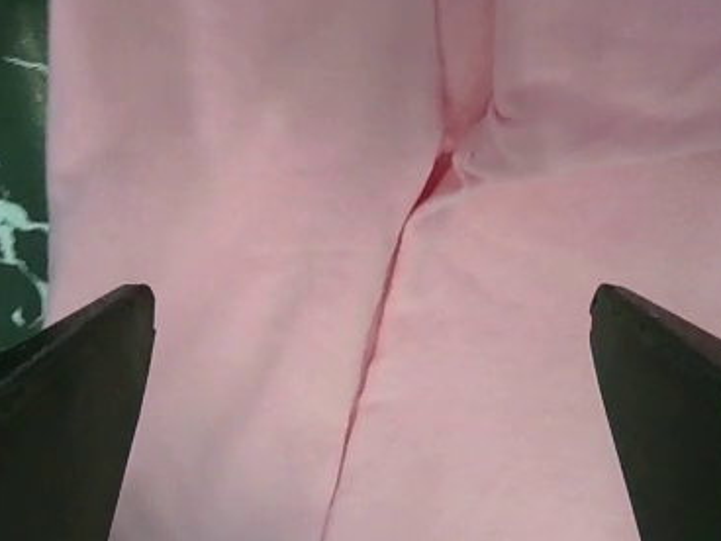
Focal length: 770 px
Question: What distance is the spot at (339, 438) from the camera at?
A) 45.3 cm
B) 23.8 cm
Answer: B)

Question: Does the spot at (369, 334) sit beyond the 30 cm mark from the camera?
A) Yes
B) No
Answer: B)

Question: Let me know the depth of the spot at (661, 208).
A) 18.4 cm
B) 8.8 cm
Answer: A)

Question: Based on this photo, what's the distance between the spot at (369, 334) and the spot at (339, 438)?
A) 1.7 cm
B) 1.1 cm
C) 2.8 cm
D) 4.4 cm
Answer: D)

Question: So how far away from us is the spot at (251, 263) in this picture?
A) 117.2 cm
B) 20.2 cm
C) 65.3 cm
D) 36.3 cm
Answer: B)

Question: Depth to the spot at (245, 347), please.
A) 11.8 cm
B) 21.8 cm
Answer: B)

